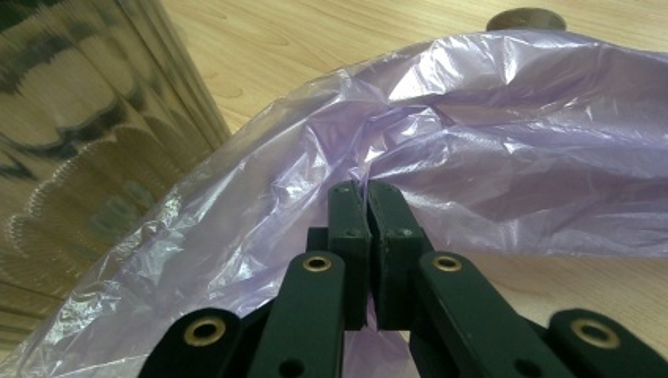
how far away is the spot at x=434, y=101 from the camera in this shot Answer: 0.135 m
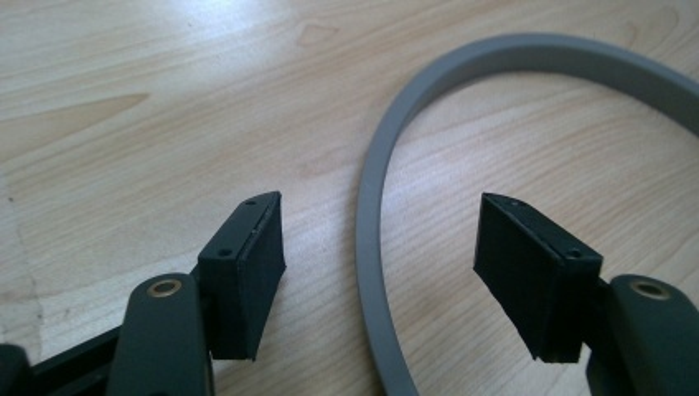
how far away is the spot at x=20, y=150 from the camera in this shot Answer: 0.114 m
